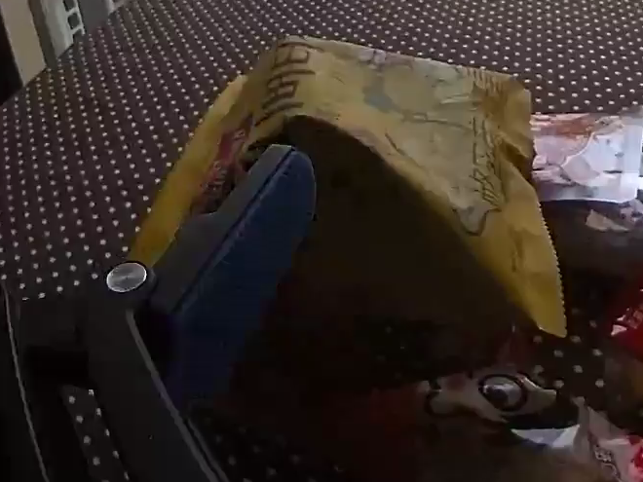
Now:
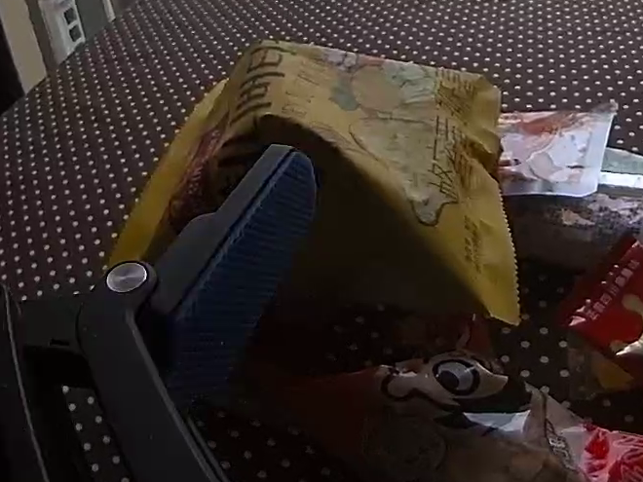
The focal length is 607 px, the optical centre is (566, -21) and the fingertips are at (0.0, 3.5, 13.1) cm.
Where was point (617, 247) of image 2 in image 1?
out of view
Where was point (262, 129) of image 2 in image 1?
[292, 130]
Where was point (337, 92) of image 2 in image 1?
[370, 93]
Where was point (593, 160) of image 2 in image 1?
[630, 165]
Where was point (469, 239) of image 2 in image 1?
[513, 247]
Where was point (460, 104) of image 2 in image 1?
[494, 106]
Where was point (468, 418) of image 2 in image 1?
[517, 435]
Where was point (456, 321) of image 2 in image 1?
[495, 333]
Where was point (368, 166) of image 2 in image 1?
[409, 171]
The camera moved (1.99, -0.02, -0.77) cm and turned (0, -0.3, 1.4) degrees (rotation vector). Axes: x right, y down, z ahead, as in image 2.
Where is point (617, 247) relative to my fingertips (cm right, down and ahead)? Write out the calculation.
Same point in image 1: out of view, so can't triangulate
Depth ≈ 24.5 cm
Right of the camera ≈ 2.2 cm
Down from the camera ≈ 11.7 cm
From the fingertips = (right, down, depth) - fingertips = (2.2, 11.7, 24.5) - (0.0, 3.5, 13.1) = (2.2, 8.2, 11.4) cm
Between the fingers? no
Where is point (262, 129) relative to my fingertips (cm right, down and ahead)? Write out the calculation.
Same point in image 1: (292, 130)
Lens distortion: too large to triangulate
Depth ≈ 19.9 cm
Right of the camera ≈ -11.2 cm
Down from the camera ≈ 5.5 cm
From the fingertips = (right, down, depth) - fingertips = (-11.2, 5.5, 19.9) - (0.0, 3.5, 13.1) = (-11.2, 2.0, 6.8) cm
Between the fingers? no
